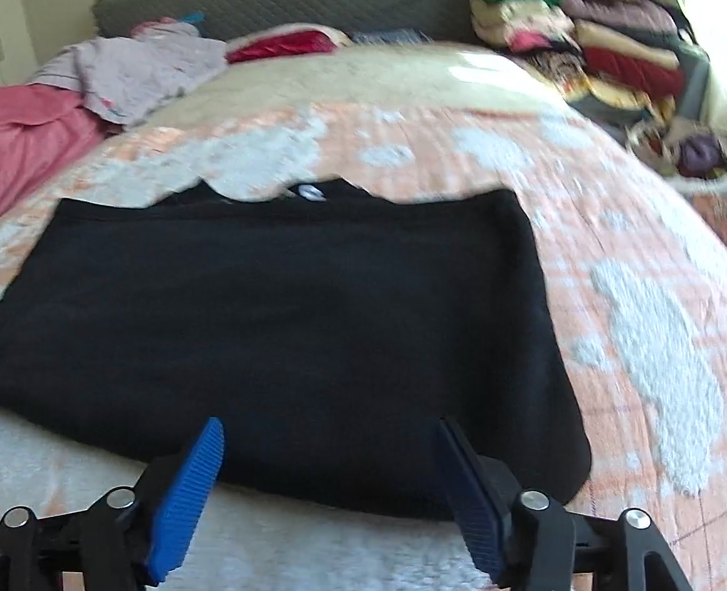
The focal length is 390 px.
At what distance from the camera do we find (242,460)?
14.3 cm

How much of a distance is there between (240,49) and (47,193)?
1.233 metres

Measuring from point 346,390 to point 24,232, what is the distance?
0.516m

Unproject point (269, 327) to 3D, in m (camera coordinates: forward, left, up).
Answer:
(0.195, 0.048, -0.016)

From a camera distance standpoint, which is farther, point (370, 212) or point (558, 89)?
point (558, 89)

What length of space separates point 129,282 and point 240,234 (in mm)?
90

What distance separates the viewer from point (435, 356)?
0.177 metres

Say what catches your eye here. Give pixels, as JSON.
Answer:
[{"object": "laundry basket", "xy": [700, 159]}]

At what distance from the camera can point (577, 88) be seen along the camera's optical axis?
1.158 m

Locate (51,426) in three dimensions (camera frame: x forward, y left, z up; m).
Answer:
(0.149, 0.168, -0.069)

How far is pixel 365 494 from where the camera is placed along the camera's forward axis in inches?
5.31

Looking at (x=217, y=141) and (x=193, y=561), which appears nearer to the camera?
(x=193, y=561)

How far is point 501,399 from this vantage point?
152 millimetres

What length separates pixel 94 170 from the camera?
18.07 inches

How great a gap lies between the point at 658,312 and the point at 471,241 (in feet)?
0.493

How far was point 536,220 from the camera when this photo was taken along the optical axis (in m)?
0.300

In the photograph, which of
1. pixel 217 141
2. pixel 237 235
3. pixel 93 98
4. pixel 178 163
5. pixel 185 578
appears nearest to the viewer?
pixel 185 578

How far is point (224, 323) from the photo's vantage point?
19.8 centimetres
